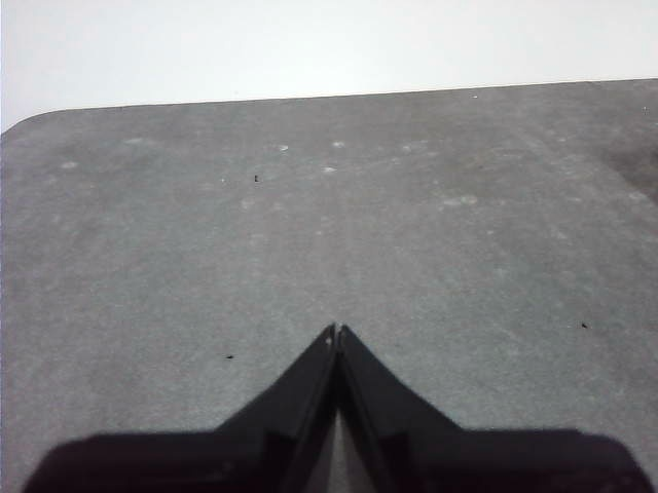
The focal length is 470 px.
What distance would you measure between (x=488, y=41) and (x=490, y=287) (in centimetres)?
50.6

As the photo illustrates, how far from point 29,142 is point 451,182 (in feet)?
1.689

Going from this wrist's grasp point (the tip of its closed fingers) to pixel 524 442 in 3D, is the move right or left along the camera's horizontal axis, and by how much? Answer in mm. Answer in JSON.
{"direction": "right", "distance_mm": 22}

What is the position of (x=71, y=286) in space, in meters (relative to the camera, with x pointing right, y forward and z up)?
(-0.191, 0.338, -0.028)

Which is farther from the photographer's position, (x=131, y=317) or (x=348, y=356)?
(x=131, y=317)

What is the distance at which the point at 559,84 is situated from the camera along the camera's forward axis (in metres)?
0.724

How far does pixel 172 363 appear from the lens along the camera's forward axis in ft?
0.901

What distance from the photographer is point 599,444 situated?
55 mm

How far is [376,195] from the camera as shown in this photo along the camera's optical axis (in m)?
0.444

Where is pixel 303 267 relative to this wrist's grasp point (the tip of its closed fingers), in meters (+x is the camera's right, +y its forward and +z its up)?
(-0.025, 0.217, 0.012)

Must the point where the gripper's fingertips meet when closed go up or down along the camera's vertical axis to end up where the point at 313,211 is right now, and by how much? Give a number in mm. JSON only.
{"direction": "up", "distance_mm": 60}

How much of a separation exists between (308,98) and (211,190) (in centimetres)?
30.9

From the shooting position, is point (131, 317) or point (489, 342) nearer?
point (489, 342)

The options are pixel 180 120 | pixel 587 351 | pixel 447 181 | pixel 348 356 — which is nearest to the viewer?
pixel 348 356

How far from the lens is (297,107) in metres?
0.674

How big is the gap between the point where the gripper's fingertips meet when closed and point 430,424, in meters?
0.056

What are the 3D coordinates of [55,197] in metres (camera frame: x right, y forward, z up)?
(-0.273, 0.455, 0.048)

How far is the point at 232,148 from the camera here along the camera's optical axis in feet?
1.802

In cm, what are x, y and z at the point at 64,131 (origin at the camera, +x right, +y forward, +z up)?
(-35.5, 61.3, 15.1)

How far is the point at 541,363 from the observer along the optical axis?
268 mm

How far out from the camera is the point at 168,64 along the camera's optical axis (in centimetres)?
66.6

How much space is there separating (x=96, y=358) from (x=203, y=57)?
0.515 metres

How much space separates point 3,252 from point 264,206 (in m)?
0.212

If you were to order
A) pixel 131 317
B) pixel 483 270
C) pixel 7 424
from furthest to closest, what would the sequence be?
pixel 483 270
pixel 131 317
pixel 7 424

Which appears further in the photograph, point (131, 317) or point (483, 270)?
point (483, 270)

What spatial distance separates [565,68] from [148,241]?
66.8 centimetres

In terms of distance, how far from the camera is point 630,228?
383 millimetres
